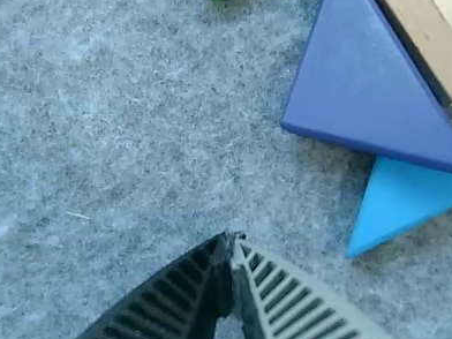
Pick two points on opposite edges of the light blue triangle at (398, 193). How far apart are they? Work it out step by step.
Actual size ≈ 1.8 cm
Endpoints: (379, 156), (414, 224)
Apparent size = √((414 - 379)² + (224 - 156)²) = 76 px
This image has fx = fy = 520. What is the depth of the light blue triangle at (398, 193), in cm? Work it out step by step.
Depth = focal length × actual size / apparent size = 520 × 1.8 / 76 = 12.3 cm
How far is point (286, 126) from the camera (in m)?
0.127
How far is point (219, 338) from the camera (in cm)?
13.4
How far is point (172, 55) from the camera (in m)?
0.144
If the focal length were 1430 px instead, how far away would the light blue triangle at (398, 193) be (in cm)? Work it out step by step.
Depth = focal length × actual size / apparent size = 1430 × 1.8 / 76 = 33.9 cm
